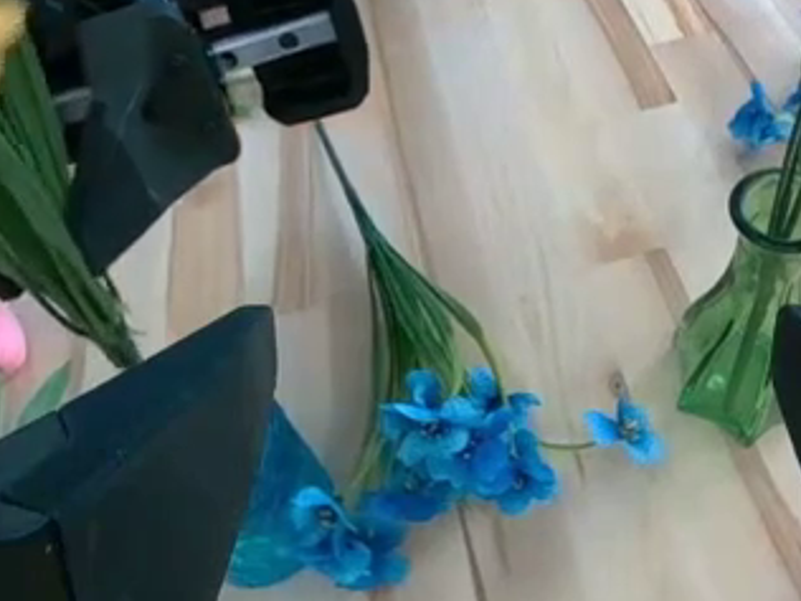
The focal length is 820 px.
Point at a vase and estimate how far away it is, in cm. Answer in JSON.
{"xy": [264, 561], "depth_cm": 33.3}
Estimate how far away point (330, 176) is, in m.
0.485
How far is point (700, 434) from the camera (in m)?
0.362
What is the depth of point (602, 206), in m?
0.446
